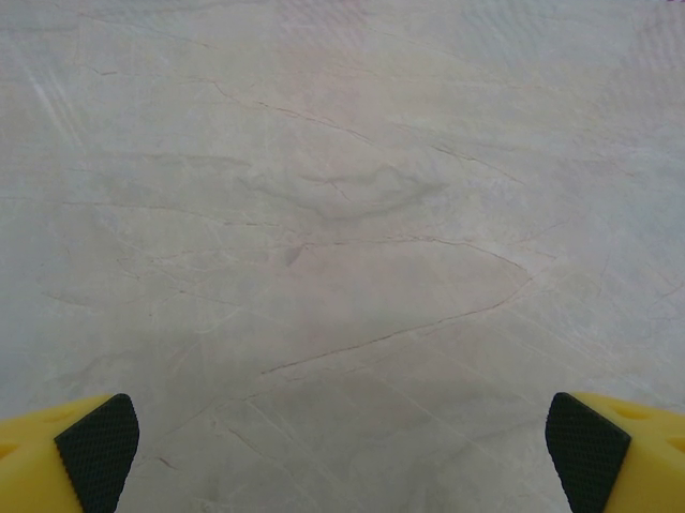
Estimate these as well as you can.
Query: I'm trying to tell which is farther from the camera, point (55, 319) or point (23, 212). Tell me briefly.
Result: Of point (55, 319) and point (23, 212), the more remote from the camera is point (23, 212).
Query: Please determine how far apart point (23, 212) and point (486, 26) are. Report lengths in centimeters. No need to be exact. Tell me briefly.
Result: Point (23, 212) and point (486, 26) sit about 32 cm from each other.
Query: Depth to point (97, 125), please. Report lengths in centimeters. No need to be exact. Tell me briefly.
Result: Point (97, 125) has a depth from the camera of 22 cm.
